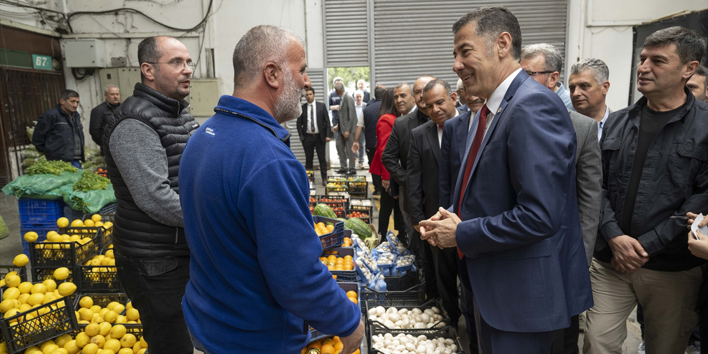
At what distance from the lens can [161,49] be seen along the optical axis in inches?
92.4

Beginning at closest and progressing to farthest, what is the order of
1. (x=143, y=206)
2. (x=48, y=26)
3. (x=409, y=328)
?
(x=143, y=206) → (x=409, y=328) → (x=48, y=26)

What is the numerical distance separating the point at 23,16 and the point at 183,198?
437 inches

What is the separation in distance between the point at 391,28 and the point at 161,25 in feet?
19.5

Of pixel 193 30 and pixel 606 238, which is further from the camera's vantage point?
pixel 193 30

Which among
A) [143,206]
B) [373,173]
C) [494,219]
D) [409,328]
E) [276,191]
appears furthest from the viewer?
[373,173]

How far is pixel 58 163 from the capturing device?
18.7ft

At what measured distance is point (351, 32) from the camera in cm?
1153

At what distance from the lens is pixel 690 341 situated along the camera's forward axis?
10.4 feet

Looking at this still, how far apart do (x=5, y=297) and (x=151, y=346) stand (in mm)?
1285

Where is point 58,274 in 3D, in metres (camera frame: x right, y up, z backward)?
(-2.08, -0.68, -3.10)

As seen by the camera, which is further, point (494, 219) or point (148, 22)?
point (148, 22)

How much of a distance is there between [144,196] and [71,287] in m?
1.31

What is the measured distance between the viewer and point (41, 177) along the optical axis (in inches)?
206

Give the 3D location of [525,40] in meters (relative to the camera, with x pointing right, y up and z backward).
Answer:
(4.43, 3.52, -11.38)

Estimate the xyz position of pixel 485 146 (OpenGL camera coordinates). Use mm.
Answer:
(523, 123, -1752)

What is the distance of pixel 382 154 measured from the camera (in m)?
4.75

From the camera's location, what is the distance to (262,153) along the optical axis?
1.31 meters

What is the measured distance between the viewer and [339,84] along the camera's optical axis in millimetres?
10516

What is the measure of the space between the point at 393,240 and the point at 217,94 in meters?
8.10

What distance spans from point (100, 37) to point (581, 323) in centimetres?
1244

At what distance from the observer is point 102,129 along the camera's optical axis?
8078 millimetres
